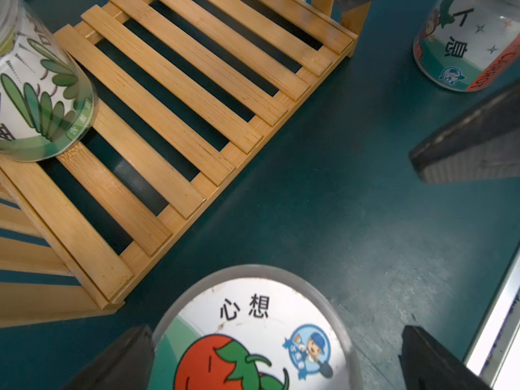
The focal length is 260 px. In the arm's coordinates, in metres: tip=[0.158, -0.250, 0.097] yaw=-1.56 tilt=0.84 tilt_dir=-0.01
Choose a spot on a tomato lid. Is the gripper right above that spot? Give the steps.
Tomato lid: pixel (252, 338)
Going straight down, the gripper lands at: (276, 333)
Gap right in the picture: about -0.009 m
Gap up in the picture: about -0.001 m
Picture right, in the arm's axes = (cos(yaw), sin(yaw)) = (cos(-1.56), sin(-1.56)) = (0.011, -1.000)
Picture up, in the arm's axes = (-sin(yaw), cos(yaw)) = (1.000, 0.011)
Move = gap right * picture right + gap up * picture up = -0.009 * (0.011, -1.000) + (-0.001) * (1.000, 0.011) = (-0.001, 0.009) m
Goal = tip + move = (0.158, -0.250) + (-0.001, 0.009) = (0.157, -0.241) m
Length of the move = sqrt((-0.001)^2 + 0.009^2) = 0.009 m
Lined up (within 0.02 m)? 0.009 < 0.02, so yes
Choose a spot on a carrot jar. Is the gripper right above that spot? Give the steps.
Carrot jar: pixel (481, 28)
Going straight down, the gripper lands at: (276, 333)
Gap right in the picture: about 0.145 m
Gap up in the picture: about 0.174 m
Picture right, in the arm's axes = (cos(yaw), sin(yaw)) = (cos(-1.56), sin(-1.56)) = (0.011, -1.000)
Picture up, in the arm's axes = (-sin(yaw), cos(yaw)) = (1.000, 0.011)
Move = gap right * picture right + gap up * picture up = 0.145 * (0.011, -1.000) + 0.174 * (1.000, 0.011) = (0.176, -0.143) m
Goal = tip + move = (0.158, -0.250) + (0.176, -0.143) = (0.334, -0.393) m
Length of the move = sqrt(0.176^2 + (-0.143)^2) = 0.227 m
Lined up (within 0.02 m)? 0.227 >= 0.02, so no
